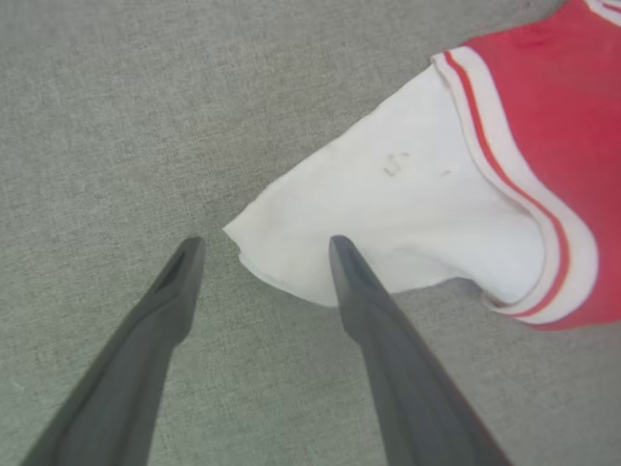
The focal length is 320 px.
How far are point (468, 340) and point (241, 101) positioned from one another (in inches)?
5.90

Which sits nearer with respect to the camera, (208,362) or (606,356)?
(208,362)

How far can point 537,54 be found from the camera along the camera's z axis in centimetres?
15.7

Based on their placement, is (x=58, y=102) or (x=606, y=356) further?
(x=606, y=356)

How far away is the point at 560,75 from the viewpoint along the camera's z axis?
15.5 centimetres

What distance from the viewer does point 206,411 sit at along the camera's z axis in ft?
0.445

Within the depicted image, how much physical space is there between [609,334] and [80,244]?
0.827 ft

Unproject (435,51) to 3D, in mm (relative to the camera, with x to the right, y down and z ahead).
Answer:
(60, -87, 153)

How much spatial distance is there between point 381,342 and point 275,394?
0.087m

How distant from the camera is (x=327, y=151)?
14.4 centimetres

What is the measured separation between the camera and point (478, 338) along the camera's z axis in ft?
0.495

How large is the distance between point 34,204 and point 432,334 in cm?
18.9

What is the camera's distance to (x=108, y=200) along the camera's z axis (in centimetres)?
13.3

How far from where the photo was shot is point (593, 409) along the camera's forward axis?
16.2 centimetres

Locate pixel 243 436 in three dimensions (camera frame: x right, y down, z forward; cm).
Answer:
(-2.9, 8.9, 13.8)

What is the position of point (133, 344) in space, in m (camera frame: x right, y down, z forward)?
(-0.037, 0.024, 0.065)

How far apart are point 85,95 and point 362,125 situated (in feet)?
0.425

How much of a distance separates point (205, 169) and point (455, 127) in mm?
116

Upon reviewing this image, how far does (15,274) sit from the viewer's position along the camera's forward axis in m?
0.128

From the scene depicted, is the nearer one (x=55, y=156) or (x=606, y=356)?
(x=55, y=156)

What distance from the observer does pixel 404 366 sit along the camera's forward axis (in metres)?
0.065
